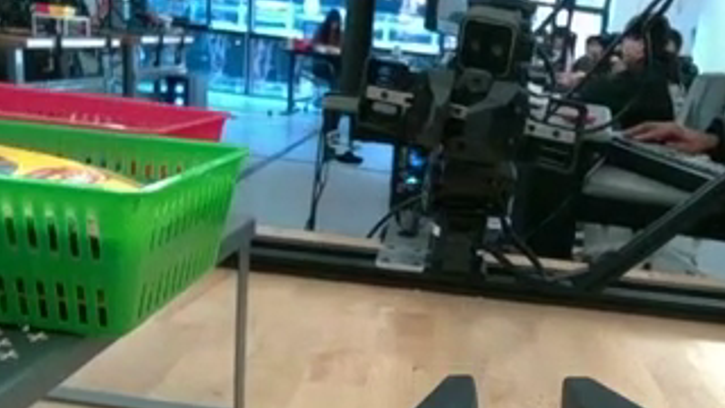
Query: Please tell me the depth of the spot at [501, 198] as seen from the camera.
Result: About 0.742 m.
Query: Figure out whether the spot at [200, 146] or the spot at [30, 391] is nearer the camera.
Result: The spot at [30, 391] sits closer.
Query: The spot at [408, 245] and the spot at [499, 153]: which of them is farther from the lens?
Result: The spot at [408, 245], by depth.
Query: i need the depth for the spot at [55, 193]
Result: I'd say 0.258 m.
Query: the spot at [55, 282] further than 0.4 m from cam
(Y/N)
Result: N
